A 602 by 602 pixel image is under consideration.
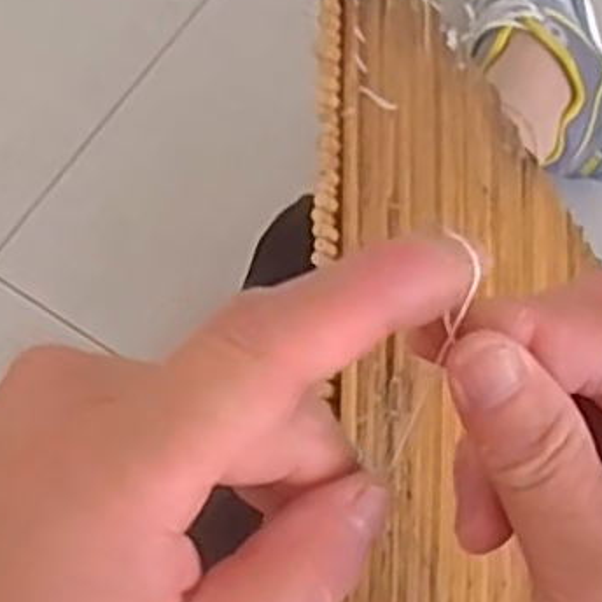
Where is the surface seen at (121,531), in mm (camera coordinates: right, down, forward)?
(-30, 38, 175)

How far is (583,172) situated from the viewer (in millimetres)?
809

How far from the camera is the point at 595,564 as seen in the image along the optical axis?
0.185 m

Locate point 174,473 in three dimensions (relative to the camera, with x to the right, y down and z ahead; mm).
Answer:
(-21, 29, 176)

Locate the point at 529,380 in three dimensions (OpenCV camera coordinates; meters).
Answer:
(0.042, 0.015, 0.189)

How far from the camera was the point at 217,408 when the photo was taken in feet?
0.574

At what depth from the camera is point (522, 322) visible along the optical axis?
19.6 centimetres

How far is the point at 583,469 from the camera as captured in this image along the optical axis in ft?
0.621

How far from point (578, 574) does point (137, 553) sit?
0.080 metres

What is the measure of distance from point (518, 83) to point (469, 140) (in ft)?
0.940

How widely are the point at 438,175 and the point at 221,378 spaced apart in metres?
0.308

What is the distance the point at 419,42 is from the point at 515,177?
0.474 ft

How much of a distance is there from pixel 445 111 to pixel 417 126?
42 millimetres

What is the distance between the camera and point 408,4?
1.516ft

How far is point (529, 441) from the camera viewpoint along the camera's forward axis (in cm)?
18.8

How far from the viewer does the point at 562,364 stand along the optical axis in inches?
7.67

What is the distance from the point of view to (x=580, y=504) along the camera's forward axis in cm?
18.7
